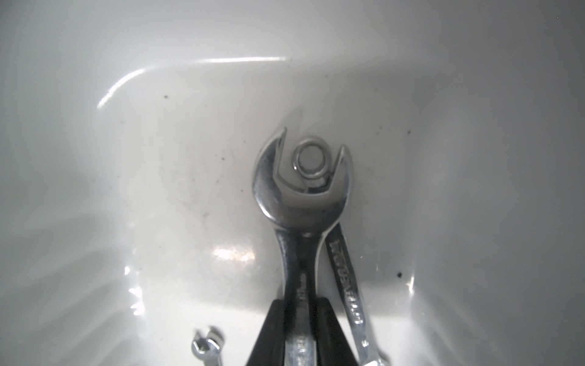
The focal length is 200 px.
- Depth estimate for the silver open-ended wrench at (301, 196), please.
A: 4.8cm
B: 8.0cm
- B
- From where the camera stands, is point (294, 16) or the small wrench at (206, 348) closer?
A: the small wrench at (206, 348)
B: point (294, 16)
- B
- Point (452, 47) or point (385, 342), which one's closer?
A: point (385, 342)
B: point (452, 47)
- B
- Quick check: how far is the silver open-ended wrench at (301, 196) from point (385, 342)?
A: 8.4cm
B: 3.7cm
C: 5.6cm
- A
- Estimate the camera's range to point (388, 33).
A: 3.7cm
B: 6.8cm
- B
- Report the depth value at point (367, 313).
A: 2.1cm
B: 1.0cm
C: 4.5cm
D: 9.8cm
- D
